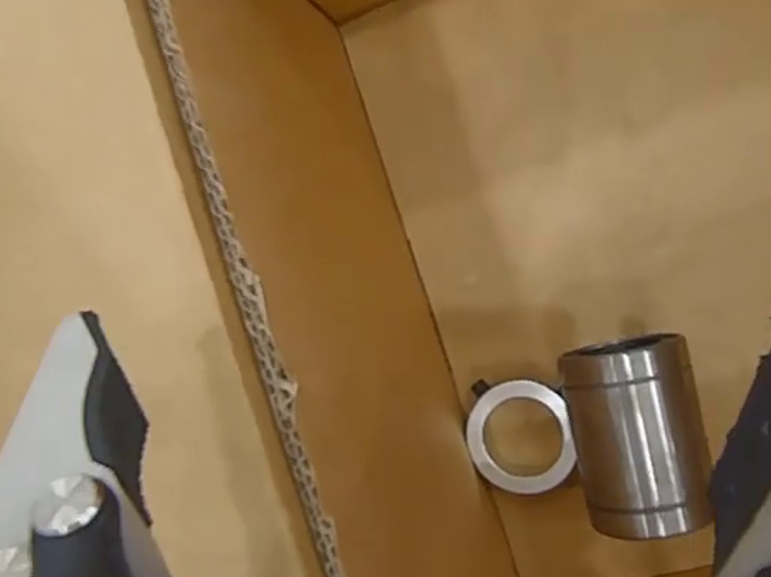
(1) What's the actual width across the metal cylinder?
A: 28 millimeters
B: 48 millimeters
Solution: B: 48 millimeters
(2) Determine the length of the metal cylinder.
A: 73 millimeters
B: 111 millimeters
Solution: A: 73 millimeters
